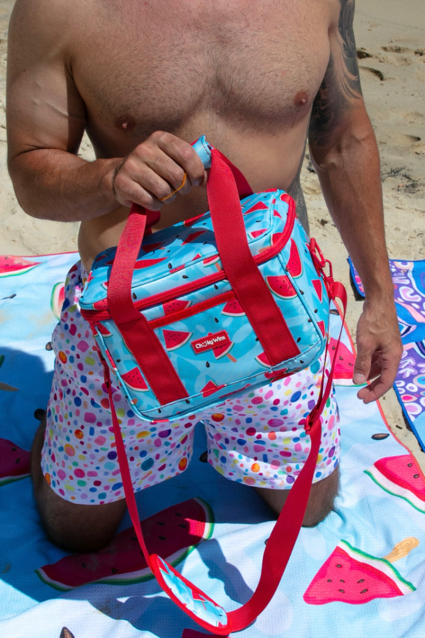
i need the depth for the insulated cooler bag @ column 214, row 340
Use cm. 113.1 cm.
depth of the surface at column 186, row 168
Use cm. 108.8 cm.
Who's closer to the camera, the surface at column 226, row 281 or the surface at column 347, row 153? The surface at column 226, row 281.
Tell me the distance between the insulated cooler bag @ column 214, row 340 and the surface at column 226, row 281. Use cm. 8.1 cm.
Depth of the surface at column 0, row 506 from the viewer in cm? 156.3 cm.
